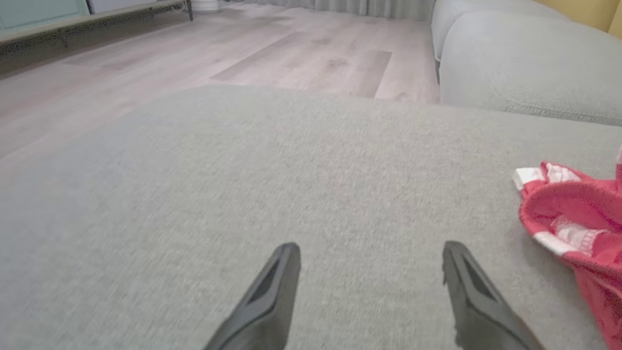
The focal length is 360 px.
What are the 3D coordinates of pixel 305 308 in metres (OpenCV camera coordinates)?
(-0.003, 0.062, 0.165)

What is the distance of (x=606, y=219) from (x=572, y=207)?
1.8 cm

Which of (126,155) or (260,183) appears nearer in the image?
(260,183)

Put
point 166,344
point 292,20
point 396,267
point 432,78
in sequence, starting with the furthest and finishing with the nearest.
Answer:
point 292,20 > point 432,78 > point 396,267 > point 166,344

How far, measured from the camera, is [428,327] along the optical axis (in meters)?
0.150

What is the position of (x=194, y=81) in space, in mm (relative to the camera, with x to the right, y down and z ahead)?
(-477, -387, 1668)

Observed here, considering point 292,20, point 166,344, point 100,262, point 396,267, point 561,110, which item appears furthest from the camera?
point 292,20

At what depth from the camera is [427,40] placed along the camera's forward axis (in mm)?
2613

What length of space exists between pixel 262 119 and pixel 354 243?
192mm

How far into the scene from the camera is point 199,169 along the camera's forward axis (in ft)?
0.903

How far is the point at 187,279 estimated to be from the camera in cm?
18.5

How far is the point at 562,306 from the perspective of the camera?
151 millimetres

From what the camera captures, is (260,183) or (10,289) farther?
(260,183)

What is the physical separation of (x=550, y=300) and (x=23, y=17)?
2151 millimetres

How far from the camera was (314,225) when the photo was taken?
212 mm

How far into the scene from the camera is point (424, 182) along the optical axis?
0.244 m

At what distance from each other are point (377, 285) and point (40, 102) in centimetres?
164.8

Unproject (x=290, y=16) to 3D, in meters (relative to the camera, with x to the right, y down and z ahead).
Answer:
(-0.148, -1.290, 3.198)

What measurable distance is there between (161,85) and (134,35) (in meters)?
0.976

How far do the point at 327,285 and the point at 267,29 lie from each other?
2723 mm

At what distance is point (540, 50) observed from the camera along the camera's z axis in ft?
2.442

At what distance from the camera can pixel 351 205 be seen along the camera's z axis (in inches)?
8.90

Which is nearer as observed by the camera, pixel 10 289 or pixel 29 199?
pixel 10 289
